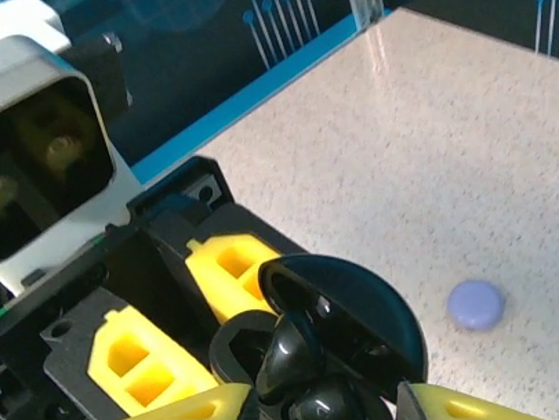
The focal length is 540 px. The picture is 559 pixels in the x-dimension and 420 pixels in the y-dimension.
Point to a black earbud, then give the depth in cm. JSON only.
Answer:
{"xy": [287, 358], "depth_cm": 11.4}

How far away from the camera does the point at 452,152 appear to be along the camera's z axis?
0.63m

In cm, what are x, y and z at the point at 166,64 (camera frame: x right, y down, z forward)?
(-16.0, -20.7, 78.1)

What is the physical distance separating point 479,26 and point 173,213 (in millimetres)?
730

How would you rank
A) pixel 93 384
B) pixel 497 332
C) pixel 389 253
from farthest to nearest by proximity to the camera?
pixel 389 253
pixel 497 332
pixel 93 384

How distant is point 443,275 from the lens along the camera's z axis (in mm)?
528

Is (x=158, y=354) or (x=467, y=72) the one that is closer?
(x=158, y=354)

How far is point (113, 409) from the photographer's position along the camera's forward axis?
0.13 metres

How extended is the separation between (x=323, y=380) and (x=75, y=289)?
0.09m

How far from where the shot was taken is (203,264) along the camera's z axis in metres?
0.16

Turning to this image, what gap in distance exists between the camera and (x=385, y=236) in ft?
1.91

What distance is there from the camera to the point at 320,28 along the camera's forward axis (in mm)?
909

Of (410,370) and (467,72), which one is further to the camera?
(467,72)

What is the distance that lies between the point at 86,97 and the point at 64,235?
5.4 cm

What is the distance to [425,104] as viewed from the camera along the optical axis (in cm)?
70.4

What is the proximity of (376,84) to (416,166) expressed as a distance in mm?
181

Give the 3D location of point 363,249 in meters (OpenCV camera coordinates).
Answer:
(0.091, 0.042, 0.579)

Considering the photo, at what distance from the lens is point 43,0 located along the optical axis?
65.4 cm
